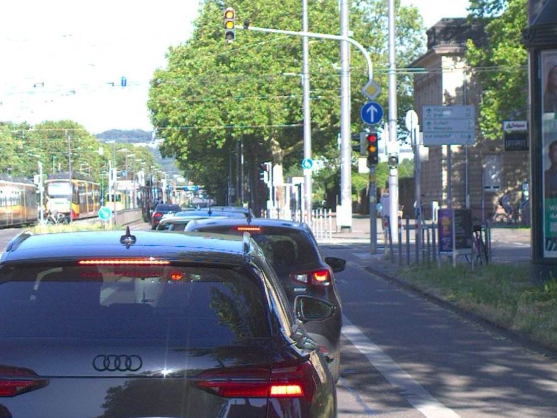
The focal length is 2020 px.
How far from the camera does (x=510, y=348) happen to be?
23295mm

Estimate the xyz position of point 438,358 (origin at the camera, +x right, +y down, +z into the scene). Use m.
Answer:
(1.68, 1.56, 21.35)

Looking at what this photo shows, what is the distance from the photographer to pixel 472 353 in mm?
22215

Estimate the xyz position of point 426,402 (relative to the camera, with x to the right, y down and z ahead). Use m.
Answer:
(1.22, 1.59, 16.70)

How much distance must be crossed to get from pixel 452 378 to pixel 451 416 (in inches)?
143

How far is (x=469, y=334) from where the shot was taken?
25214 mm

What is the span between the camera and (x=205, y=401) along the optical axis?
26.8 ft

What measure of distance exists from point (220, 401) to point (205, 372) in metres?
0.14

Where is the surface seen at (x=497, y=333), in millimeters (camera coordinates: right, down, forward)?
(2735, 1552, 25355)

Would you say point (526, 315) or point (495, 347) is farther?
point (526, 315)

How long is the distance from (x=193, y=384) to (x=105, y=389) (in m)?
0.35

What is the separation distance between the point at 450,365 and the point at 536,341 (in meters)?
3.37

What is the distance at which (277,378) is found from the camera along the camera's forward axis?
26.7 feet

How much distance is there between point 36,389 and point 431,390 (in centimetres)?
992

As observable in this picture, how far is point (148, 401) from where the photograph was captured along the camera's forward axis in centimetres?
813

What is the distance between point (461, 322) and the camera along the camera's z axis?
91.2 ft

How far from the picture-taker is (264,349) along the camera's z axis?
324 inches

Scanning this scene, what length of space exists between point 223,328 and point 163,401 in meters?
0.39

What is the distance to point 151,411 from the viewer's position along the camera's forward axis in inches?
323

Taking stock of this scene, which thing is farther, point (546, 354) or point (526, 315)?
point (526, 315)
